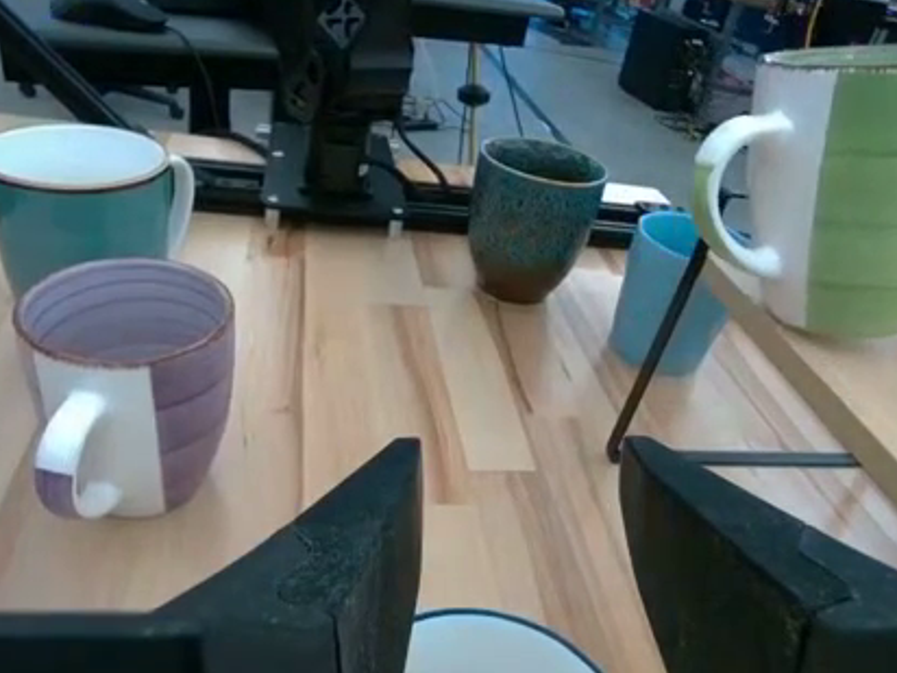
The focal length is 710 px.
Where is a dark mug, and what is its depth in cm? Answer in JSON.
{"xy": [538, 181], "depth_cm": 50.4}
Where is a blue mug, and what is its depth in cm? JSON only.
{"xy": [702, 325], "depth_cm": 49.9}
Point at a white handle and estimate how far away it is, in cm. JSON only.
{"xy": [68, 427], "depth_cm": 26.5}
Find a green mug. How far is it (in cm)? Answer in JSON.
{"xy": [83, 184], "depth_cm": 35.3}
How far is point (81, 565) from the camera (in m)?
0.31
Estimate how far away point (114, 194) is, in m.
0.36
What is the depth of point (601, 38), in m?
5.12
